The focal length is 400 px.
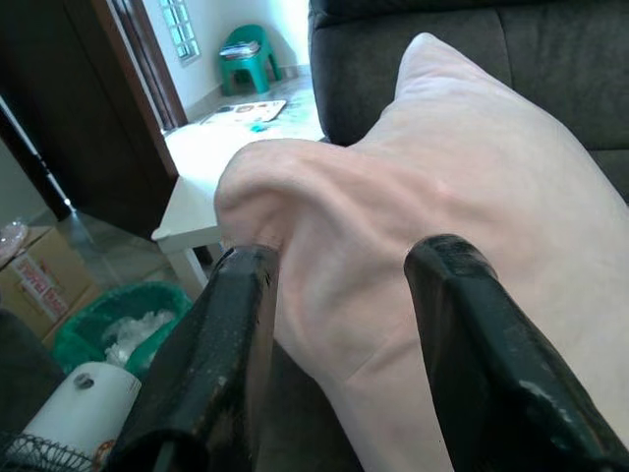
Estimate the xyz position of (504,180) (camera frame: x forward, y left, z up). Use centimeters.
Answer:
(20.3, -9.6, 2.7)

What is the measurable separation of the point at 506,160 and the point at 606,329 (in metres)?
0.099

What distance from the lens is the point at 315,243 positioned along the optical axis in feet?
0.570

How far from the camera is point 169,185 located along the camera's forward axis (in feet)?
3.778

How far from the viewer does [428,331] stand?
87mm

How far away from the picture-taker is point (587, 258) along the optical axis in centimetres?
20.2

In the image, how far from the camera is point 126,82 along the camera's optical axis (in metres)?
0.978

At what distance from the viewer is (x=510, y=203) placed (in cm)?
19.7

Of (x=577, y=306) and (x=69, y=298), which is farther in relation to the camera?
(x=69, y=298)

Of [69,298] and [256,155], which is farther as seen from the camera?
[69,298]

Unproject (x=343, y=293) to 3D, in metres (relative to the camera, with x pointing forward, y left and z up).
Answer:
(0.170, -0.011, -0.026)

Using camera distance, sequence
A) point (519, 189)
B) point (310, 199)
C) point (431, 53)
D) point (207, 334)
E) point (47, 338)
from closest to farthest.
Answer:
point (207, 334), point (310, 199), point (519, 189), point (431, 53), point (47, 338)

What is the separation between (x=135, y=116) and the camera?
1045 millimetres

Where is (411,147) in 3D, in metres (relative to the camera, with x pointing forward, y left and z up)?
(0.226, -0.054, 0.049)

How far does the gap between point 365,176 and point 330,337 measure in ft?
0.239

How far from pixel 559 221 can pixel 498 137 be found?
0.059 metres

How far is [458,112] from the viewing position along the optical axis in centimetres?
26.9

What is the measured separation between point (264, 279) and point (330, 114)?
571 mm

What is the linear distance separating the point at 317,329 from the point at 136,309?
0.865 metres

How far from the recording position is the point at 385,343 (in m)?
0.168

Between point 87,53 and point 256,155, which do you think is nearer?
point 256,155

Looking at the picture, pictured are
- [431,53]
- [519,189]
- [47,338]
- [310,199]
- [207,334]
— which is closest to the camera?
[207,334]

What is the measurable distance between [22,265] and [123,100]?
0.472m
